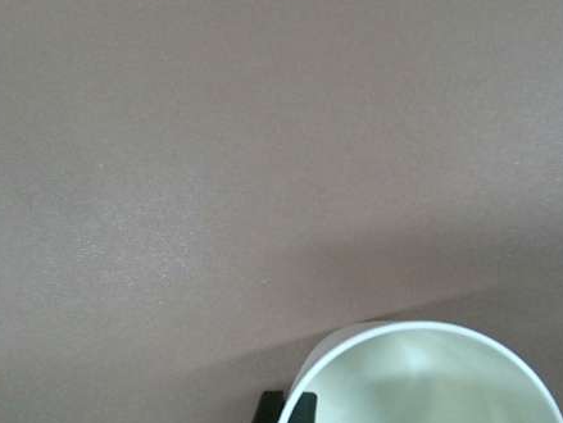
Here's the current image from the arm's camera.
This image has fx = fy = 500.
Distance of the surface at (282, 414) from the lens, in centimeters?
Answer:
13 centimeters
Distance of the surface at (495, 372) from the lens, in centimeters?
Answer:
16 centimeters
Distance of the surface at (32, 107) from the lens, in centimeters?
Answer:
21 centimeters
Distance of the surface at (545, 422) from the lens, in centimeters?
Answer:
14 centimeters
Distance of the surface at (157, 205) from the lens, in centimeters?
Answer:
21 centimeters
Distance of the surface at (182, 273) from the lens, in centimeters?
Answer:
20 centimeters
